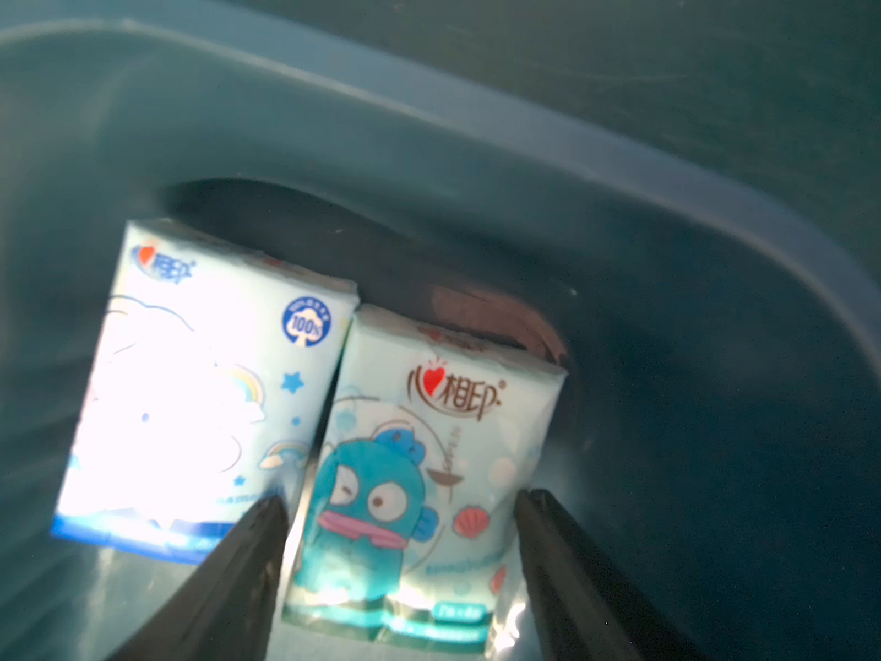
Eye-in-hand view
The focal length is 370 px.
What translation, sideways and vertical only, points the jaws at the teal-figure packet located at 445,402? Move 12 mm to the right and 33 mm up to align with the teal-figure packet located at 445,402.
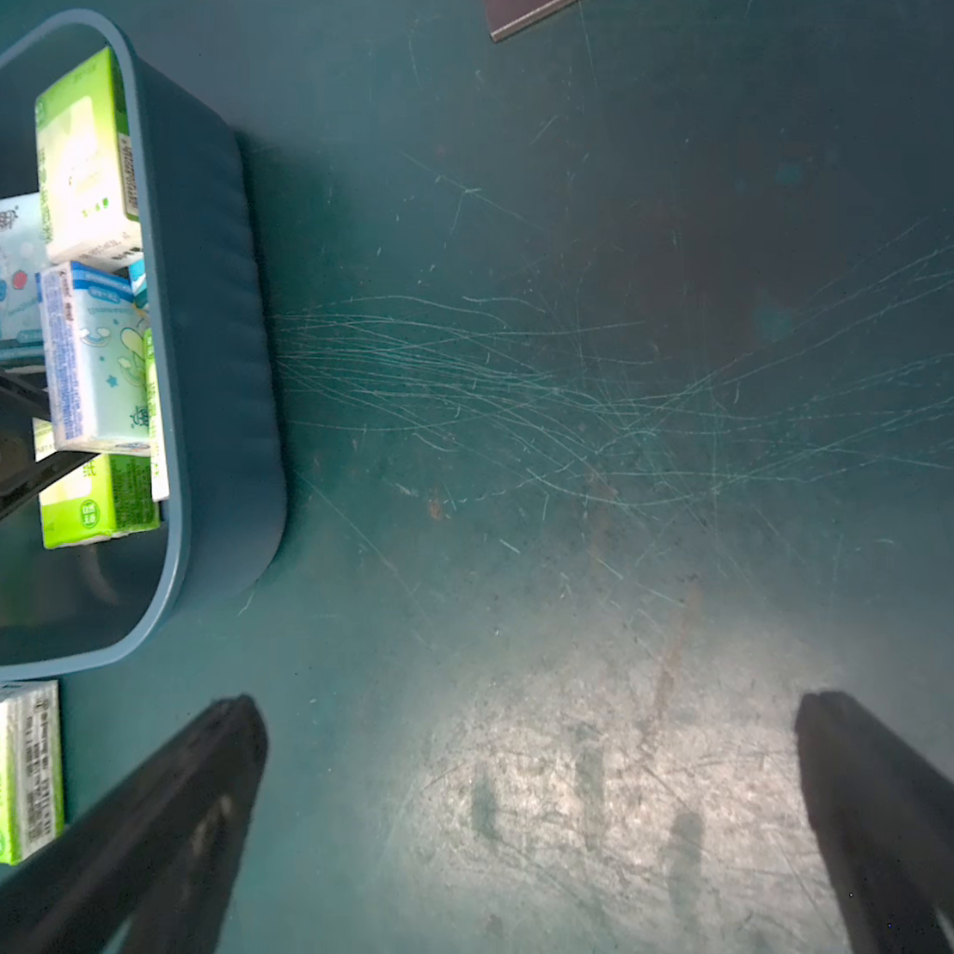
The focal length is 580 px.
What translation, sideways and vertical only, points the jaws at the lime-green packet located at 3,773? Move 259 mm to the left and 193 mm down to align with the lime-green packet located at 3,773.
